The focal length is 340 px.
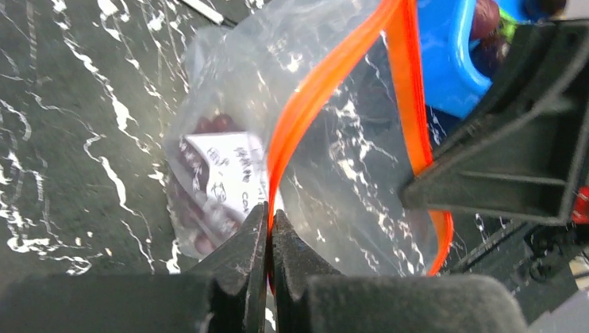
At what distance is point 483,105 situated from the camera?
0.678 ft

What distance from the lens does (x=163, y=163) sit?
336 millimetres

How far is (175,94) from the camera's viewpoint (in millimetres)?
344

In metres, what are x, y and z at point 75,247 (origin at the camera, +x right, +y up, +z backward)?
(-0.204, -0.076, -0.304)

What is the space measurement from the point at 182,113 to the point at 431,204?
0.247 meters

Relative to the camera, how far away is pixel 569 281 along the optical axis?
1.663ft

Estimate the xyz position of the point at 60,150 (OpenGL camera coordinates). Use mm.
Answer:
(-219, 15, -306)

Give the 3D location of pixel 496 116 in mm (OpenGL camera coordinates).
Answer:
(114, 28, -200)

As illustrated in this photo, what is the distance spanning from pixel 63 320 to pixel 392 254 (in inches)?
16.51

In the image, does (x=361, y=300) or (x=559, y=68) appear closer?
(x=361, y=300)

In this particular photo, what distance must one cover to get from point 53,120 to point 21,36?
0.273 ft

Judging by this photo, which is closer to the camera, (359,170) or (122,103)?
(122,103)

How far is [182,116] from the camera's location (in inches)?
13.32

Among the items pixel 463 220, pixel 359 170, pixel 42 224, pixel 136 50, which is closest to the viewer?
pixel 42 224

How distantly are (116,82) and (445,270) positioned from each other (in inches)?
17.27

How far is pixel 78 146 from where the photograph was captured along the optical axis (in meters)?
0.311

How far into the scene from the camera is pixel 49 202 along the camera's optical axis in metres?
0.300

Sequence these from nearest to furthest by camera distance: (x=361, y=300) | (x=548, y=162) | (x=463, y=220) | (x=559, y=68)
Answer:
(x=361, y=300), (x=559, y=68), (x=548, y=162), (x=463, y=220)

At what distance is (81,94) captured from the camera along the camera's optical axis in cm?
31.4

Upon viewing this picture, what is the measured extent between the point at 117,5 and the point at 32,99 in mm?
122

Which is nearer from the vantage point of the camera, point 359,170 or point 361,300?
point 361,300

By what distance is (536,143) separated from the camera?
7.26 inches

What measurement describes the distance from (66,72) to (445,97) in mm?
387
